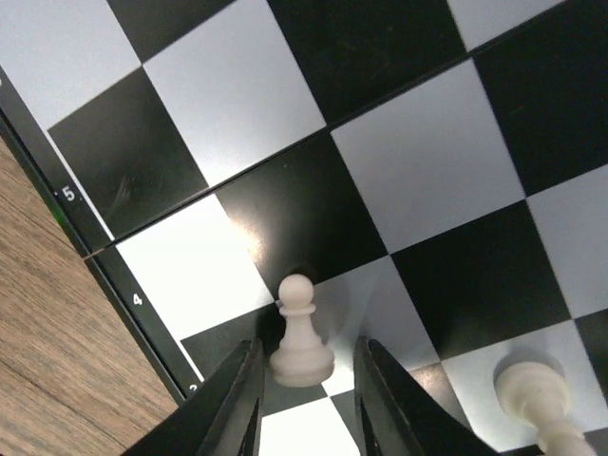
pixel 256,386 depth estimate ... 0.082 m
pixel 544,365 z distance from camera ... 0.088 m
sensor-to-pixel 180,401 distance ... 0.110 m
pixel 550,326 distance from lens ... 0.086 m
measured depth of pixel 230,251 ... 0.094 m
